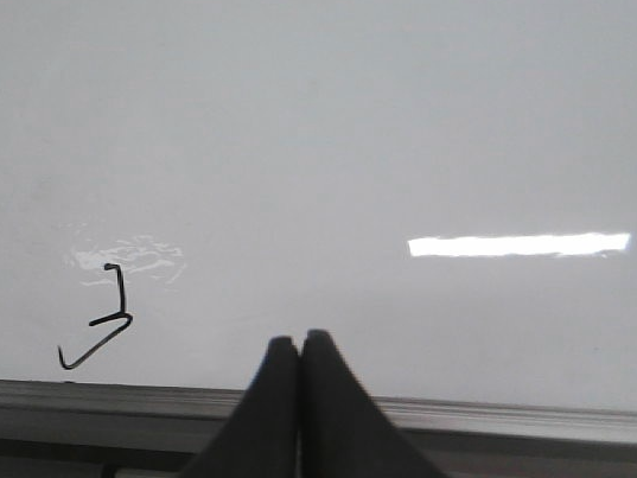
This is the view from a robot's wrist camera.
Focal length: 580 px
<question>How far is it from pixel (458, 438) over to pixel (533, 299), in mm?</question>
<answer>92</answer>
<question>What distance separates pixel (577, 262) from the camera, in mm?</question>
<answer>333</answer>
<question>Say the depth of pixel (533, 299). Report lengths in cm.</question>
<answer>33.9</answer>
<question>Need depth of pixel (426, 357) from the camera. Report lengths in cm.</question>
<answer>35.3</answer>
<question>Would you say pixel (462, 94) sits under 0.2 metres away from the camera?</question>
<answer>No.</answer>
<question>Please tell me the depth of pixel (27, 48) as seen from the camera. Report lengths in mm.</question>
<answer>439</answer>
